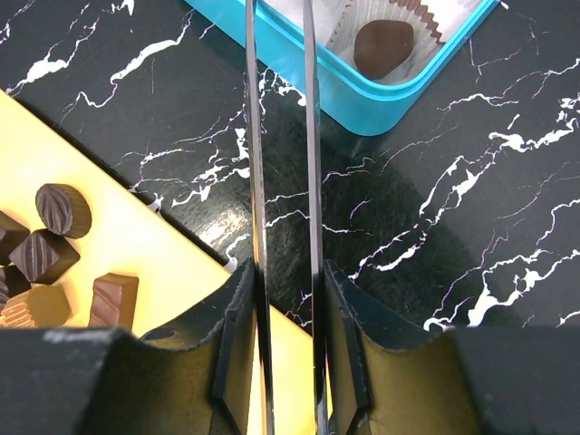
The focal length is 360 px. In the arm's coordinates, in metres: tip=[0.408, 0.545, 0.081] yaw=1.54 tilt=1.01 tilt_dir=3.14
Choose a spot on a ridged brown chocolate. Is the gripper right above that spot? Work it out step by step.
Ridged brown chocolate: at (63, 208)
Spot straight below the gripper: (295, 268)
Offset right in the image ≈ -0.132 m
Offset up in the image ≈ 0.034 m
Image right, in the arm's axes = (cos(yaw), sin(yaw)) = (cos(1.54), sin(1.54)) = (0.031, 1.000)
Image up, in the arm's axes = (-sin(yaw), cos(yaw)) = (-1.000, 0.031)
Move = offset right × image right + offset up × image up = -0.132 × (0.031, 1.000) + 0.034 × (-1.000, 0.031) = (-0.038, -0.131) m
Goal = tip + move = (0.408, 0.545) + (-0.038, -0.131) = (0.370, 0.414) m
Distance to move = √((-0.038)² + (-0.131)²) = 0.136 m
Lined up (within 0.02 m)? 0.136 ≥ 0.02, so no
